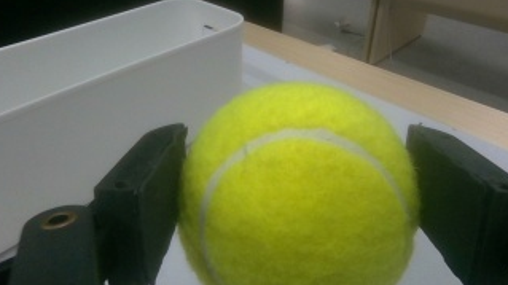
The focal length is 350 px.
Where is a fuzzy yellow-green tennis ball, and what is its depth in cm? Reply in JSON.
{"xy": [300, 199], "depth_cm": 7.1}
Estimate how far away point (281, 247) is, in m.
0.072
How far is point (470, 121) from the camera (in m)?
0.354
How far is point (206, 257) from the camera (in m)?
0.078
